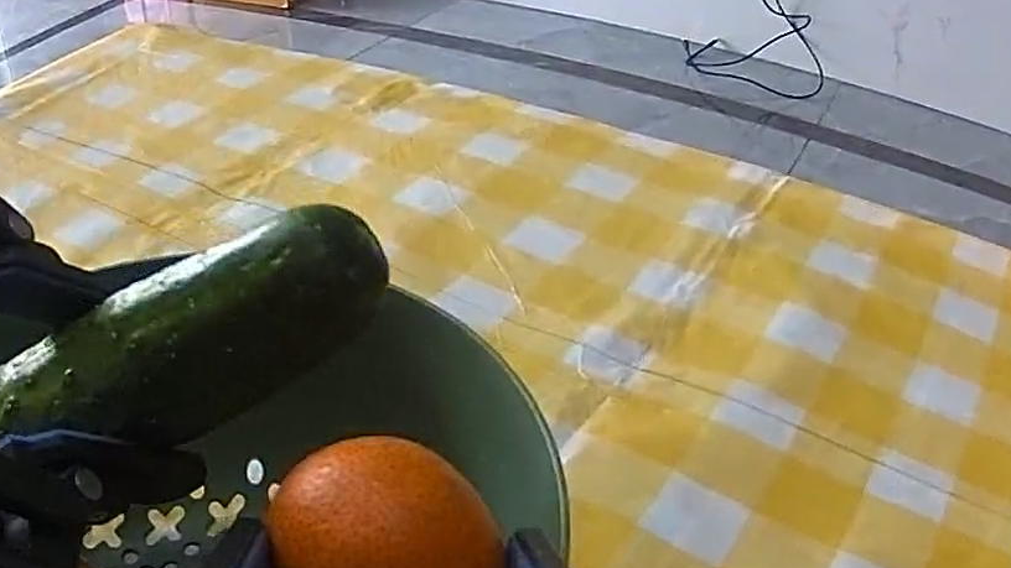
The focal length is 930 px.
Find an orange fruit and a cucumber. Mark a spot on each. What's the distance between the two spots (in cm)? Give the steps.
Orange fruit: at (388, 546), depth ≈ 13.0 cm
Cucumber: at (229, 323), depth ≈ 18.5 cm
Gap across the image ≈ 4.5 cm
Depth gap = 18.5 − 13.0 = 5.5 cm
Distance = √(gap across the image² + depth gap²) = √(4.5² + 5.5²) = 7.1 cm
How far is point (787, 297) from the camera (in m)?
0.372
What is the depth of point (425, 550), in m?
0.131
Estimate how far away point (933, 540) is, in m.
0.268
